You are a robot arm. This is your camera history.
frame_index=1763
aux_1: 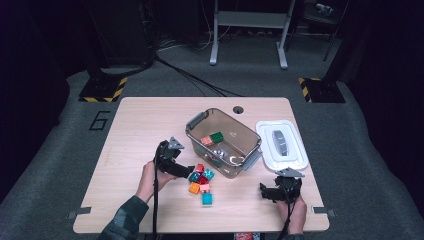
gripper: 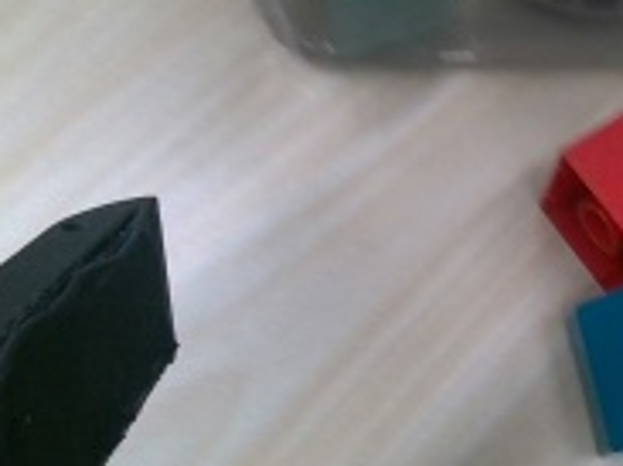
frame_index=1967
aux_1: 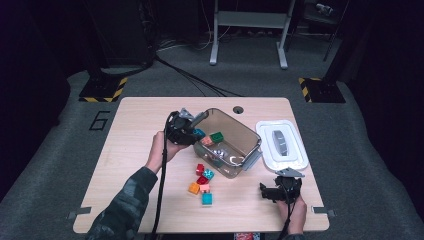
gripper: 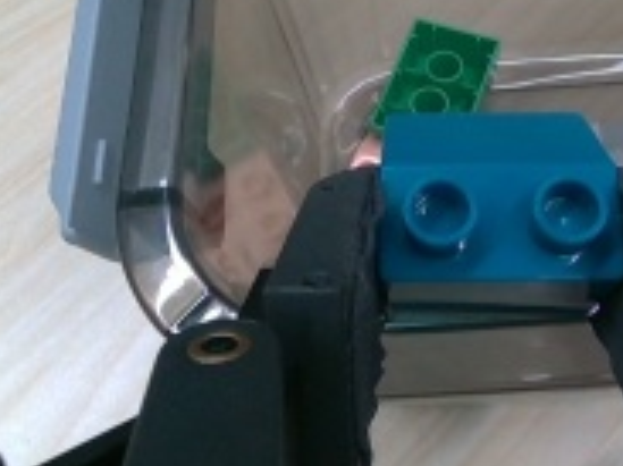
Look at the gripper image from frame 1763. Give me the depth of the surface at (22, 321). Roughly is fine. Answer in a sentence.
Relative to the camera, the surface at (22, 321) sits at a depth of 0.07m.
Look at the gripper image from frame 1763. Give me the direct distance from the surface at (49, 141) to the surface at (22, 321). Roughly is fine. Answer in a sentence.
Measured point to point, the surface at (49, 141) and the surface at (22, 321) are 0.14m apart.
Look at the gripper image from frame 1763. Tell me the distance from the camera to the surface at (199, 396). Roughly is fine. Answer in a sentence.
Measured from the camera, the surface at (199, 396) is 0.18m away.
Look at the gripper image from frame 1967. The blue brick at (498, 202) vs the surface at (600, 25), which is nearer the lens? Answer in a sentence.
In the depth comparison of the blue brick at (498, 202) and the surface at (600, 25), the closer one is the blue brick at (498, 202).
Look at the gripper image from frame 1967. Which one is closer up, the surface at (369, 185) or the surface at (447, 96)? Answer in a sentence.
The nearer to the camera, of the surface at (369, 185) and the surface at (447, 96), is the surface at (369, 185).
